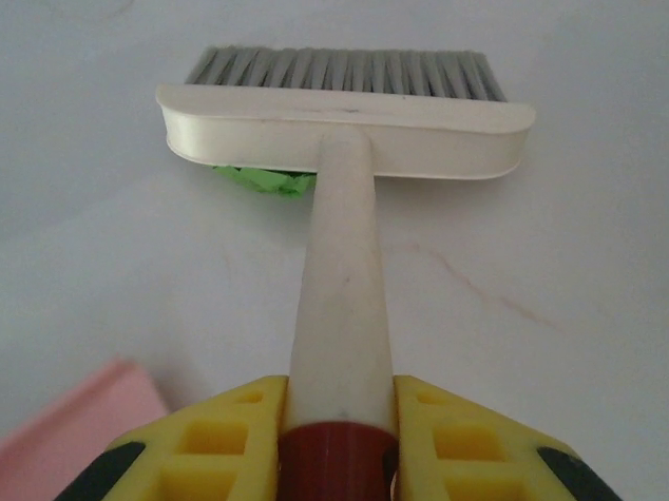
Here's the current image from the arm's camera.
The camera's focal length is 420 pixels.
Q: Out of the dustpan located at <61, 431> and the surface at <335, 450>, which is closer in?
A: That would be the surface at <335, 450>.
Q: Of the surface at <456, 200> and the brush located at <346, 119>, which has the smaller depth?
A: The brush located at <346, 119> is in front.
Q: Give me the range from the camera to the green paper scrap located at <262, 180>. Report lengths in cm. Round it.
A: Around 18 cm.
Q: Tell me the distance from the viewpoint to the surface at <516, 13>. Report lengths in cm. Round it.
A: Looks like 24 cm.
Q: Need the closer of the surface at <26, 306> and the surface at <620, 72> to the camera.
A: The surface at <26, 306>, I think.
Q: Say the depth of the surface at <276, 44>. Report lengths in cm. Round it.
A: The camera is 23 cm from the surface at <276, 44>.
